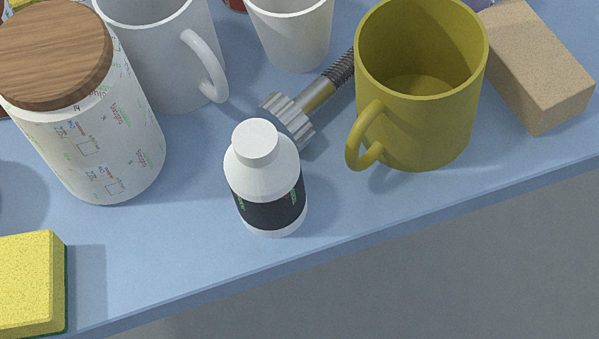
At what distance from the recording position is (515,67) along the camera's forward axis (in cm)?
59.5

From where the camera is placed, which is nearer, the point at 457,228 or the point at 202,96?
the point at 202,96

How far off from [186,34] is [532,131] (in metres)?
0.269

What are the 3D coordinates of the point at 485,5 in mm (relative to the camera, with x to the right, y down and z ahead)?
(146, -128, 624)

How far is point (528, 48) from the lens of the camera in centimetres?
60.2

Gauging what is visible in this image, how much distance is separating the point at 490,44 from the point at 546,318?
0.871 meters

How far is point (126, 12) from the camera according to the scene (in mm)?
627

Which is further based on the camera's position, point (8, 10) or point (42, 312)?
point (8, 10)

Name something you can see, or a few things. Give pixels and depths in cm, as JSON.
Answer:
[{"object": "mug", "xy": [416, 66], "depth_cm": 63.4}, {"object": "bottle", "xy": [265, 179], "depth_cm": 52.1}]

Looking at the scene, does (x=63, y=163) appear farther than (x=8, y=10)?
No

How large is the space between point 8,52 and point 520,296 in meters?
1.080

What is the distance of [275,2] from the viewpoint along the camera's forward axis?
65.3 cm

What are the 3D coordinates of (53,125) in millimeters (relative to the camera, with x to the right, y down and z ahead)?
(-156, -28, 505)

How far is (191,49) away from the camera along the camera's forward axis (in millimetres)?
589

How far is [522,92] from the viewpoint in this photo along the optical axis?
592 mm

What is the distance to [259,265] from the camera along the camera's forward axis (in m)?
0.583

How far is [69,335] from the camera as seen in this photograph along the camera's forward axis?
0.573 metres

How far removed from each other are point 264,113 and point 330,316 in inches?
33.39
